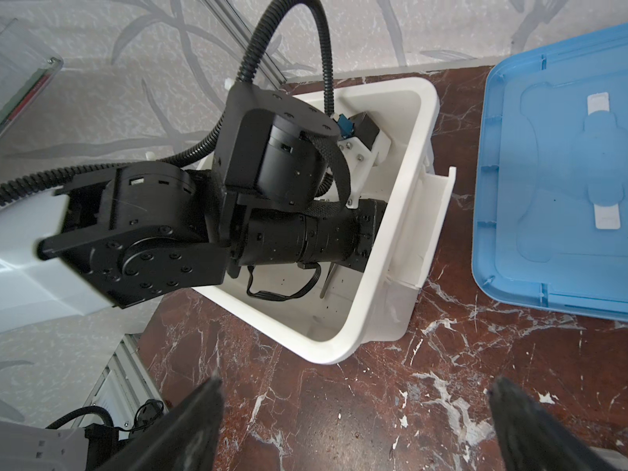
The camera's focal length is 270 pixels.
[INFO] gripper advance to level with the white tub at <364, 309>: 0.08 metres.
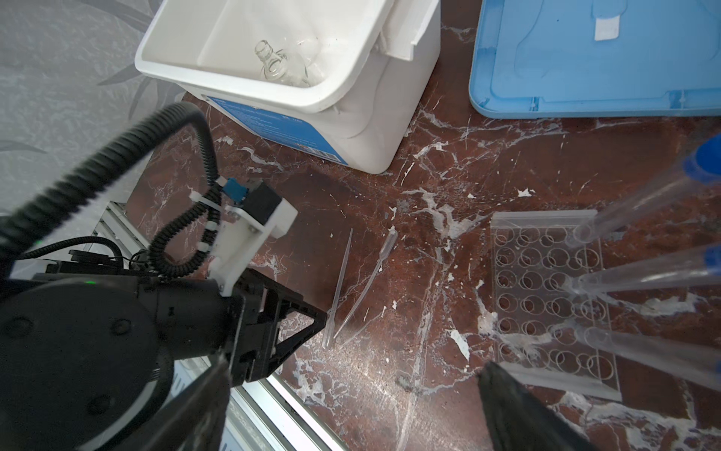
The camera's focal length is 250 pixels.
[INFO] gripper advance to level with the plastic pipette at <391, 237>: 0.21 metres.
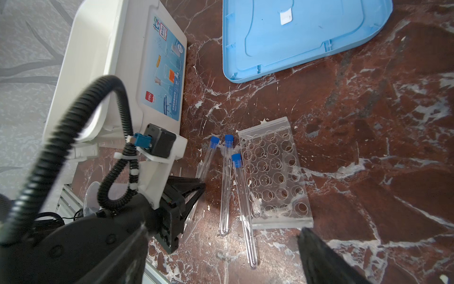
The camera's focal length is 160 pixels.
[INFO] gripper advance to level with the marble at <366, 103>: 0.14 metres.
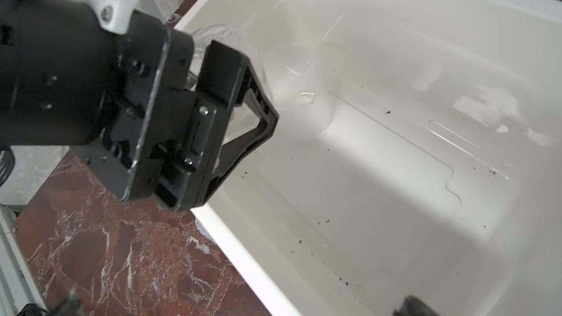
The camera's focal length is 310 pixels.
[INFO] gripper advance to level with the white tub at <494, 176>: 0.19 metres.
